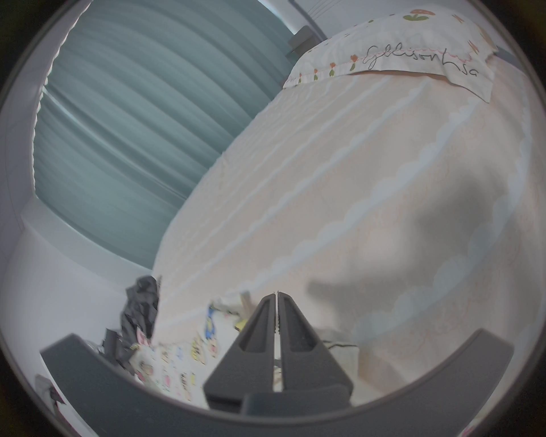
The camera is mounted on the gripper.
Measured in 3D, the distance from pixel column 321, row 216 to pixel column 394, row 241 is 6.7 cm.
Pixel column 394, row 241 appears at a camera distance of 8.1 cm.
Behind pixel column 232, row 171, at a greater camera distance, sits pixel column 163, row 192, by 77.8 cm.
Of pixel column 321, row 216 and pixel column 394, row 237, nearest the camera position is pixel column 394, row 237.
